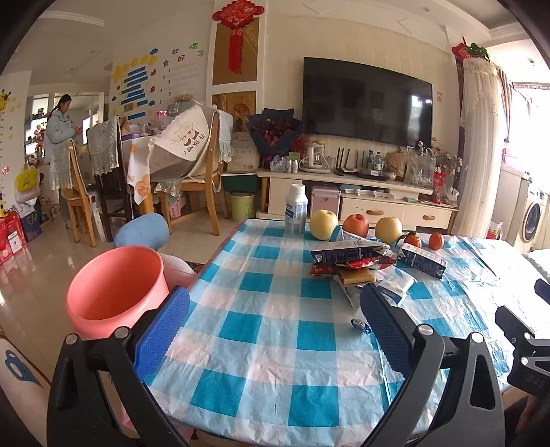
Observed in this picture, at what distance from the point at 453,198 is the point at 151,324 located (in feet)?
6.665

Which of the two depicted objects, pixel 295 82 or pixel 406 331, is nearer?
pixel 406 331

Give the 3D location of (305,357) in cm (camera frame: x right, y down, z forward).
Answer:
(3.8, 17.1, 23.9)

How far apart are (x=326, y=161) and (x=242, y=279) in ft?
5.005

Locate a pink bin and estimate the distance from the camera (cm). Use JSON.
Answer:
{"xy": [115, 287], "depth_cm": 34.5}

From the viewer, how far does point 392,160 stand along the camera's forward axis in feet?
5.178

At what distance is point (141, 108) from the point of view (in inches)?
66.74

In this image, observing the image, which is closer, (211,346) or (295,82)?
(211,346)

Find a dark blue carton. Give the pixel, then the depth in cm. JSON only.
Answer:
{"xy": [422, 263], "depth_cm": 40.7}

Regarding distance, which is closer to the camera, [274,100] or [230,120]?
[230,120]

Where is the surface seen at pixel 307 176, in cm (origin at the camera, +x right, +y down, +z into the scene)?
(22.4, -37.0, 149.4)

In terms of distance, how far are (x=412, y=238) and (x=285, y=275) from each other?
0.363 meters

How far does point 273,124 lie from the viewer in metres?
1.519

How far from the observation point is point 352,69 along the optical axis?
4.330 feet

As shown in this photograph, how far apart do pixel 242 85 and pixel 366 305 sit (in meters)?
1.946

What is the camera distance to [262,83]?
1505mm

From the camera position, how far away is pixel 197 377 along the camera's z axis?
0.199 m

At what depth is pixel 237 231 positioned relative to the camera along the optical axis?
0.581 metres

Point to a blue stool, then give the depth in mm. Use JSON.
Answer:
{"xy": [142, 231], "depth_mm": 604}

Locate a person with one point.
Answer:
(58, 132)

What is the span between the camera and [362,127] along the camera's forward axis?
1.525m
